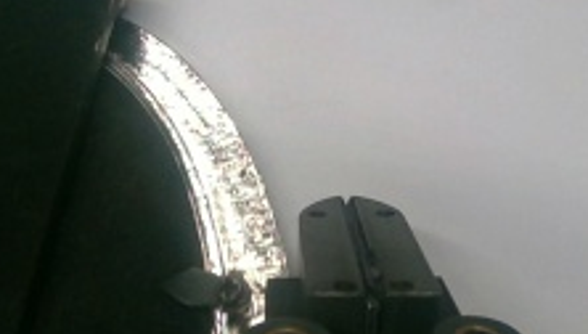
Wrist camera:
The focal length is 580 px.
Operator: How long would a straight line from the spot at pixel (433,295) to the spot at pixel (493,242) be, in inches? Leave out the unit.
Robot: 2.1
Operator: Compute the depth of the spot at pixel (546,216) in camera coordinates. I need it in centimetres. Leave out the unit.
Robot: 12.4
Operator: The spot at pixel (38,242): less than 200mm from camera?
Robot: yes
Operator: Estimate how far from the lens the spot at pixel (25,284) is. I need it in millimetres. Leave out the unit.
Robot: 86
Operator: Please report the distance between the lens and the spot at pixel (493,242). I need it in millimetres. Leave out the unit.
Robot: 120
